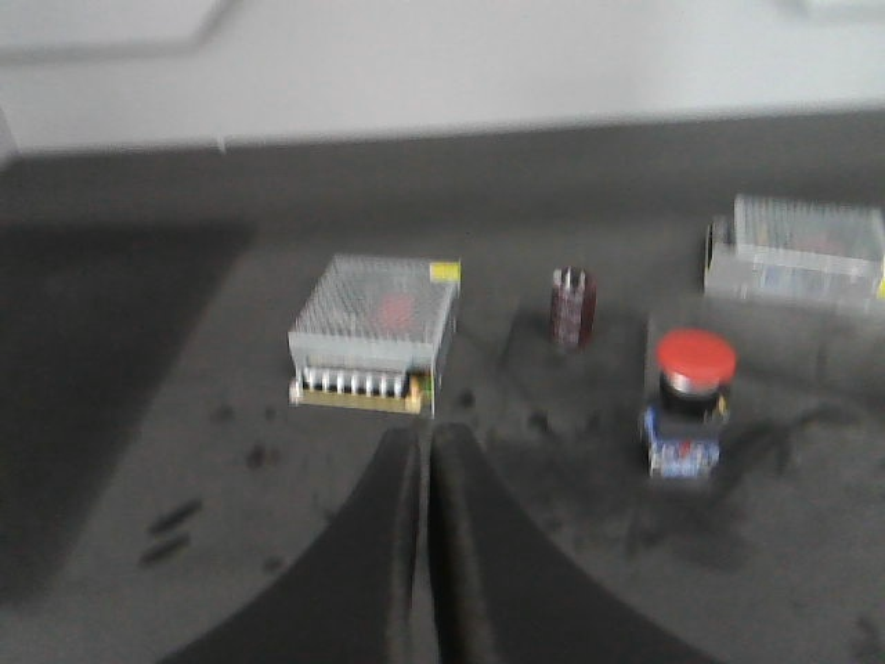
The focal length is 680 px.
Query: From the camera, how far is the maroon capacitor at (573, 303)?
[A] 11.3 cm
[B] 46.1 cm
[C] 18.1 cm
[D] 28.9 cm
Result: [B]
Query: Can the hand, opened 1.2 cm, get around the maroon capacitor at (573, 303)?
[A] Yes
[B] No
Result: [B]
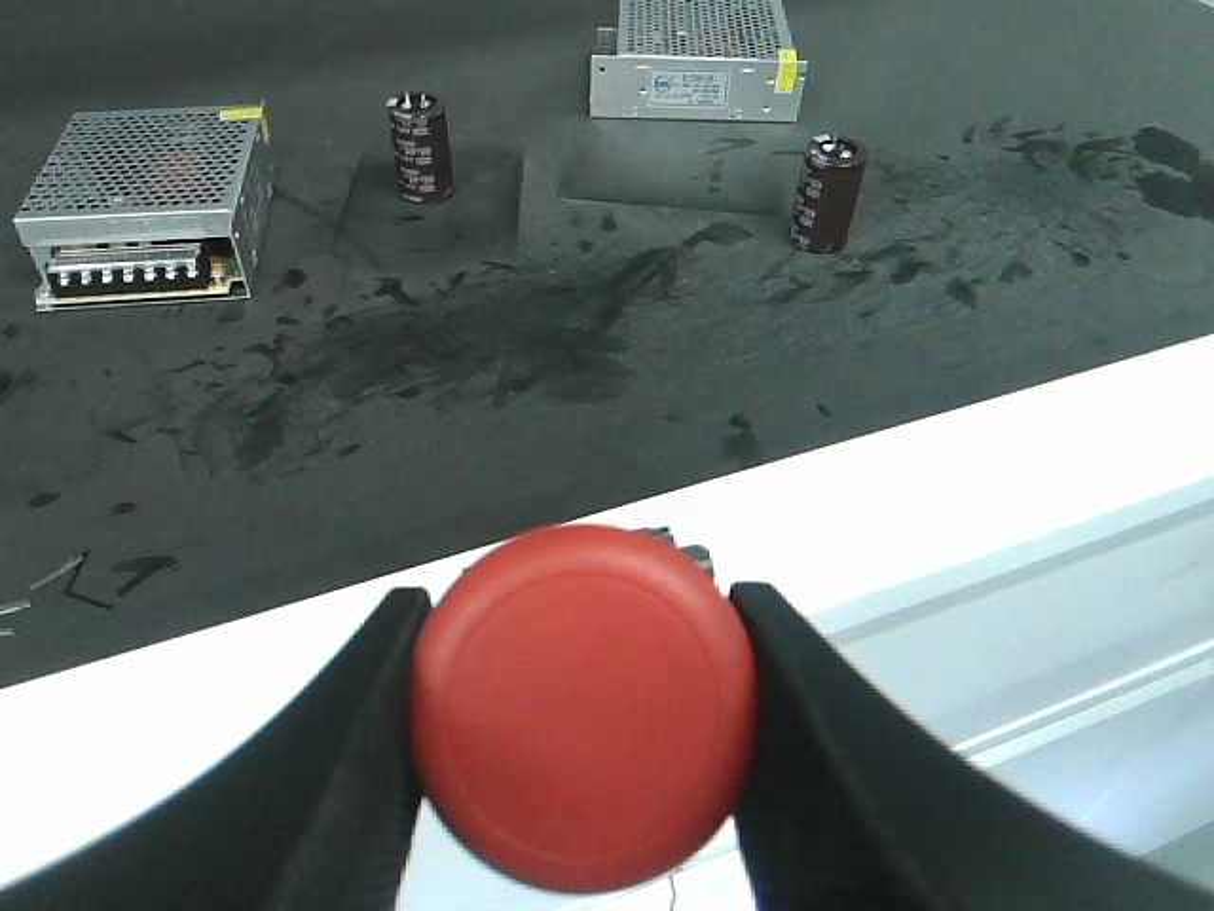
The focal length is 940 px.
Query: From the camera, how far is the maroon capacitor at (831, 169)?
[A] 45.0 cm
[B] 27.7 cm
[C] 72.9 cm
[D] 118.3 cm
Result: [A]
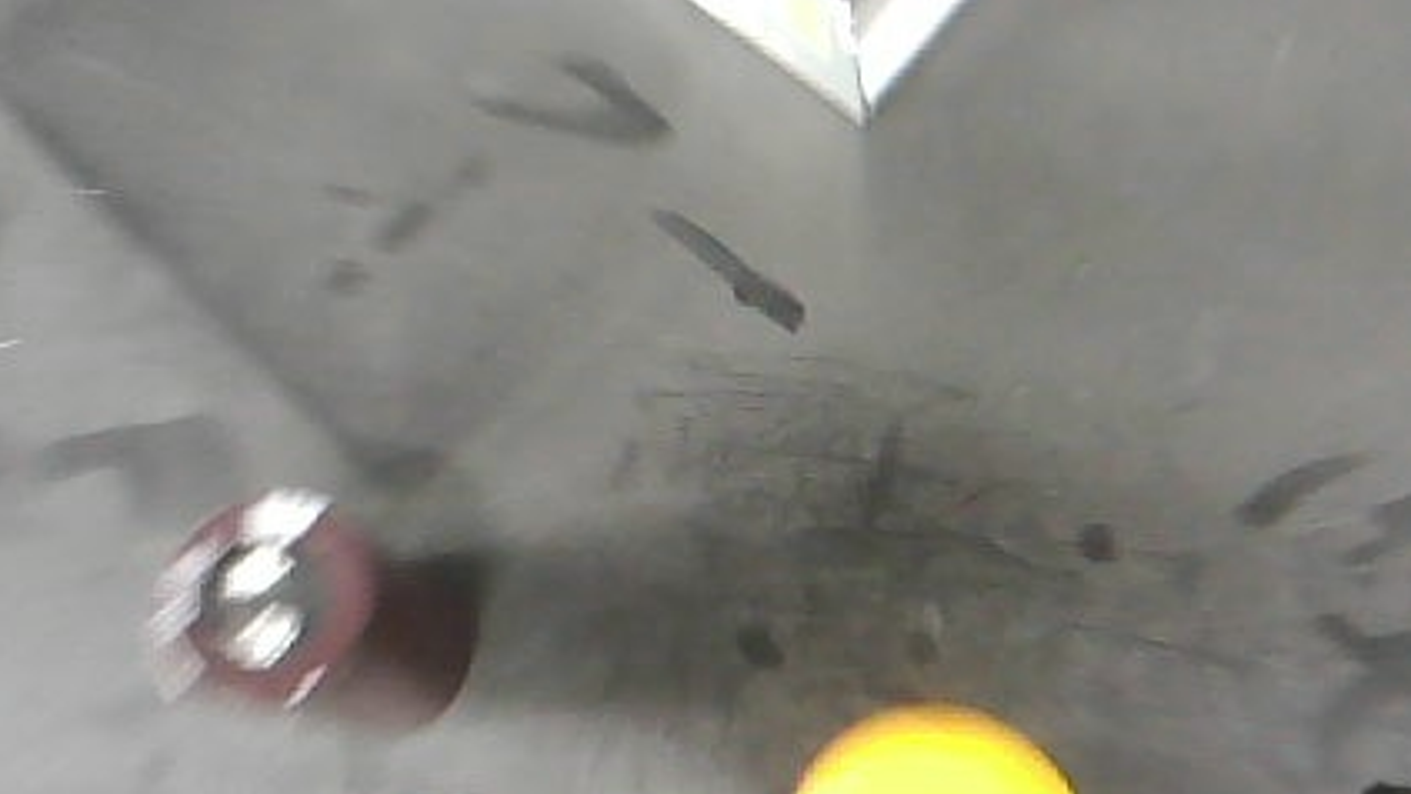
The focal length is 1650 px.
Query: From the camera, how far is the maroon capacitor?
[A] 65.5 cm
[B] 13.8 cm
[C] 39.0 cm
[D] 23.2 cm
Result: [D]
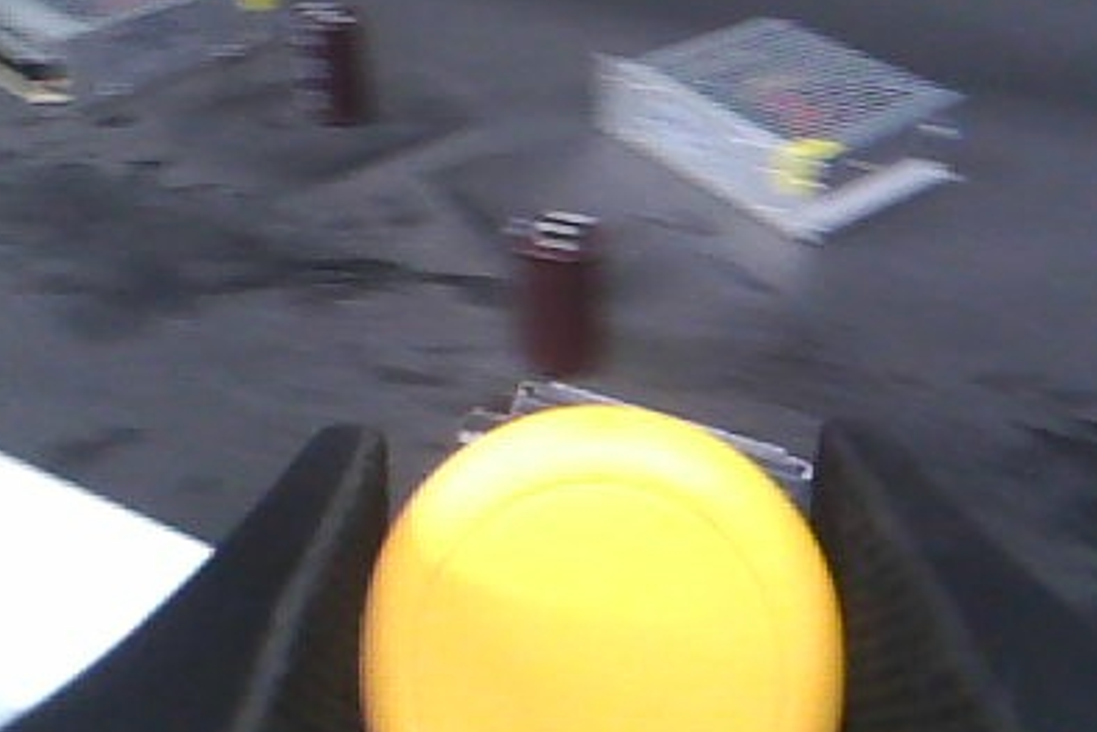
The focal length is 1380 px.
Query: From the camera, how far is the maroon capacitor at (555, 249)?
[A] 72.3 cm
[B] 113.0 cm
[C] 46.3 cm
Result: [C]
